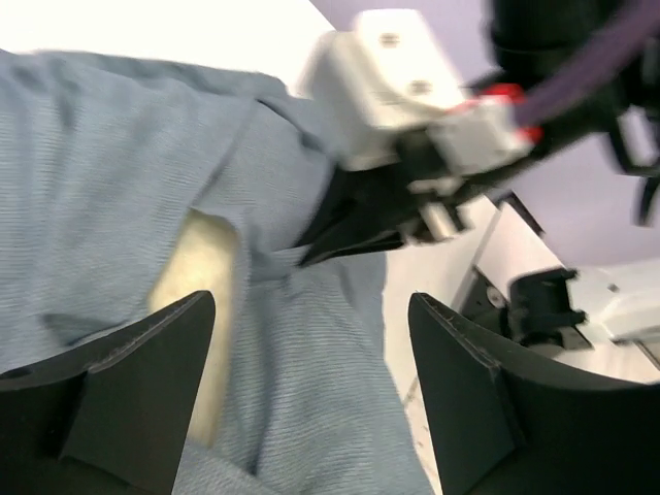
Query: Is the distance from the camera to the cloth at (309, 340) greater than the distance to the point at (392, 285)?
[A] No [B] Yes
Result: A
